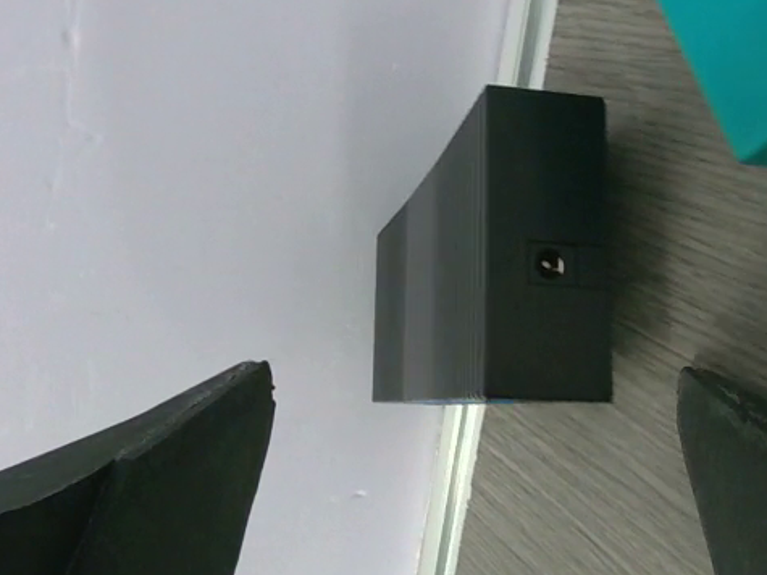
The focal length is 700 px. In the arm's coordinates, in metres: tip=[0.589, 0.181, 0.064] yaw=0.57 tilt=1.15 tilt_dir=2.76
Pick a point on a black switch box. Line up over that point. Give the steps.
Black switch box: pixel (494, 286)
Spot straight below the gripper: (475, 375)
Error right in the image ≈ 0.010 m
Error up in the image ≈ 0.020 m
Image right, in the arm's axes = (cos(yaw), sin(yaw)) = (cos(0.57), sin(0.57)) = (0.842, 0.540)
Image up, in the arm's axes = (-sin(yaw), cos(yaw)) = (-0.540, 0.842)
Move = error right × image right + error up × image up = 0.010 × (0.842, 0.540) + 0.020 × (-0.540, 0.842) = (-0.002, 0.022) m
Goal = tip + move = (0.589, 0.181) + (-0.002, 0.022) = (0.587, 0.203) m
Distance to move = √((-0.002)² + 0.022²) = 0.022 m
Lined up before moving (within 0.02 m)? 0.022 ≥ 0.02, so no
